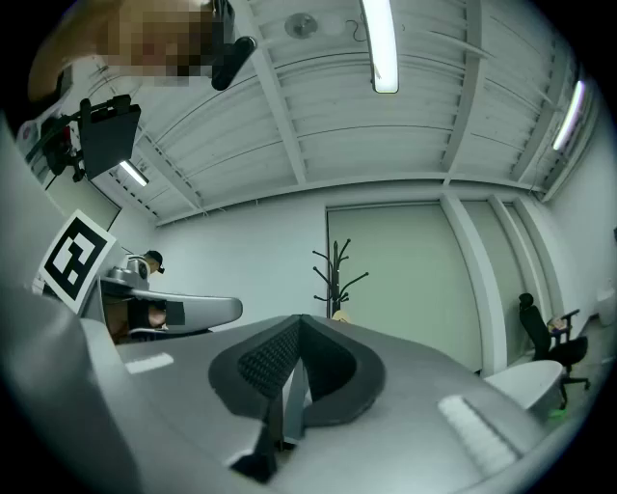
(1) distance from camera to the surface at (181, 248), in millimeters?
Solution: Approximately 2137 mm.
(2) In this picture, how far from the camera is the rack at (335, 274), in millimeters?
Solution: Looks like 907 mm.
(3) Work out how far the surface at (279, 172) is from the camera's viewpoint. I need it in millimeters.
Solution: Roughly 1780 mm.
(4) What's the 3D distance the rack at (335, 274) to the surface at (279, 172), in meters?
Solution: I get 1.533 m.
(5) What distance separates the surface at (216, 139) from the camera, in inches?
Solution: Depth: 52.5 in.
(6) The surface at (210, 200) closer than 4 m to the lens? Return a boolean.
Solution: true
